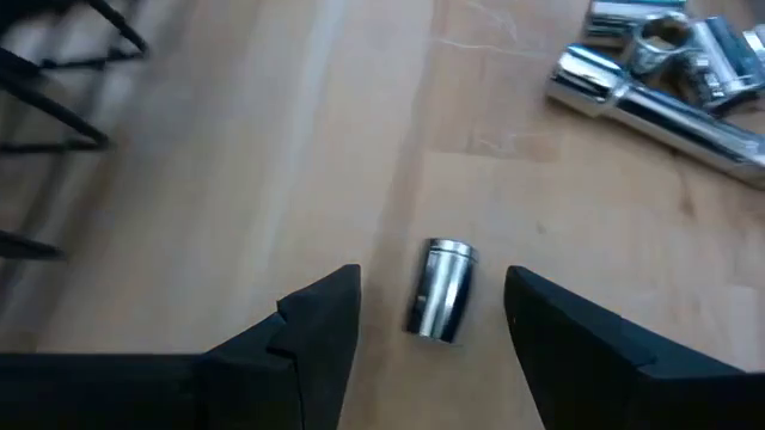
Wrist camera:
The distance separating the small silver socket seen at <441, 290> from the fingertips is 0.3 in.
